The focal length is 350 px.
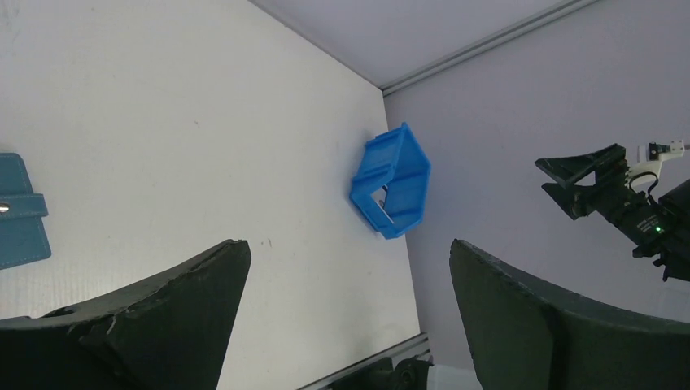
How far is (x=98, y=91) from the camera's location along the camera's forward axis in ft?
1.371

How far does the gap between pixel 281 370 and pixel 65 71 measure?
48.5 centimetres

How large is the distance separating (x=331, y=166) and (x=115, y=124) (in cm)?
41.9

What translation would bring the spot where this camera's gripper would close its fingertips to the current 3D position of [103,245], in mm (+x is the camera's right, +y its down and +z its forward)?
(-267, 24, 240)

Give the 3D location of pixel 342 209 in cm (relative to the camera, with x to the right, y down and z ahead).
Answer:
(-1.2, 0.6, 76.0)

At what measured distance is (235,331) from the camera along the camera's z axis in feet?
1.639

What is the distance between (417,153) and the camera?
2.965 ft

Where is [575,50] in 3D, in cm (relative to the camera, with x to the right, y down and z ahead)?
(53.7, -37.0, 81.7)

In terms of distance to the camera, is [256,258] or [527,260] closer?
[256,258]

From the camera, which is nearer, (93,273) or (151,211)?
(93,273)

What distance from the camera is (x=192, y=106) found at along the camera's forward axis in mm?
514

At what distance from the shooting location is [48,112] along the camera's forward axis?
0.373 metres

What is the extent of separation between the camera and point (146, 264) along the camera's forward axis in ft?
1.383

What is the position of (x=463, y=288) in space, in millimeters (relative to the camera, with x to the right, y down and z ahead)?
(42, 29, 128)

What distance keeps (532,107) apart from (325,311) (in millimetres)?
693

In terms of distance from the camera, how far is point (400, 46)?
912 millimetres

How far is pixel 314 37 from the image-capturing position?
2.705ft

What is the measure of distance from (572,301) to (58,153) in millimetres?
468

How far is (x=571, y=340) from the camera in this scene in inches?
2.60

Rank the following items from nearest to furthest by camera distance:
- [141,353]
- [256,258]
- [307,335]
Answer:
[141,353], [256,258], [307,335]

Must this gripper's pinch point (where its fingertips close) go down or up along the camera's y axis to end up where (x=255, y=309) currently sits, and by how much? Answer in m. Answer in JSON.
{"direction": "down", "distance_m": 0.136}

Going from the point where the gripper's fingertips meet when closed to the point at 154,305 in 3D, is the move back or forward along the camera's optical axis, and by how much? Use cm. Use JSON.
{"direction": "back", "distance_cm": 7.0}

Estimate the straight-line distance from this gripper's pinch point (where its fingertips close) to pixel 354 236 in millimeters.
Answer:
630

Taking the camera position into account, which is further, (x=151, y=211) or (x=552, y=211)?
(x=552, y=211)

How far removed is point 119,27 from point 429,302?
2.880 feet

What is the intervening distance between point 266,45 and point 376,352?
0.665 m

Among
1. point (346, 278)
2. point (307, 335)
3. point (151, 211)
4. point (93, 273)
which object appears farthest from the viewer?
point (346, 278)
